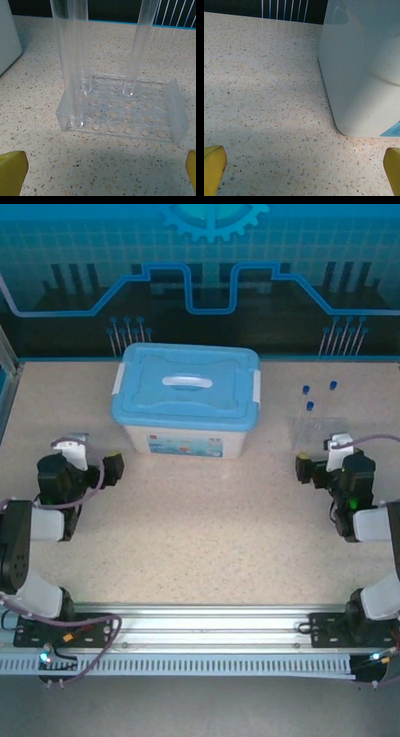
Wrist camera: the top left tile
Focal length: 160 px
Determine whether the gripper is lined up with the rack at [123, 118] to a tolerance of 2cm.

No

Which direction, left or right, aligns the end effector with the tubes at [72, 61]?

Left

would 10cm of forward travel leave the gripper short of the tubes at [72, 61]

No

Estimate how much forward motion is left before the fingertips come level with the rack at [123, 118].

About 10.1cm

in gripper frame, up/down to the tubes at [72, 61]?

Up: 4.3cm

